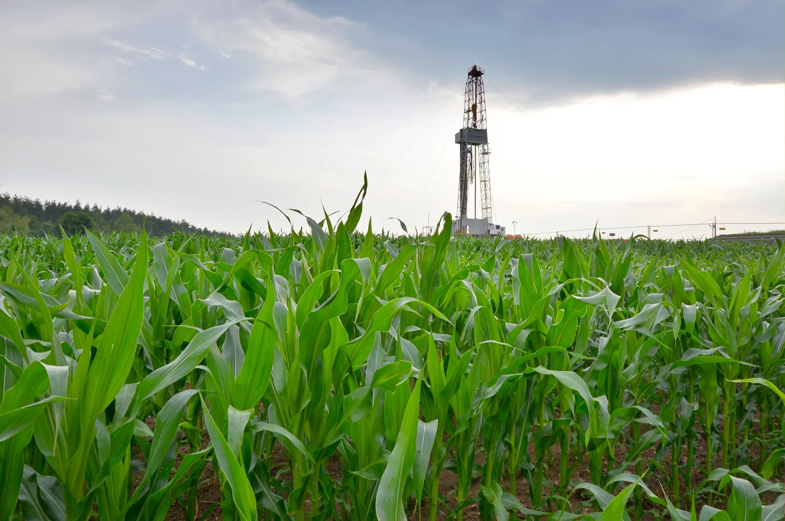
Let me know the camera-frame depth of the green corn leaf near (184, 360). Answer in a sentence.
Looking through the camera, the green corn leaf near (184, 360) is about 5.3 ft away.
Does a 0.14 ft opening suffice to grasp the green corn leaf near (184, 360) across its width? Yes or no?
no
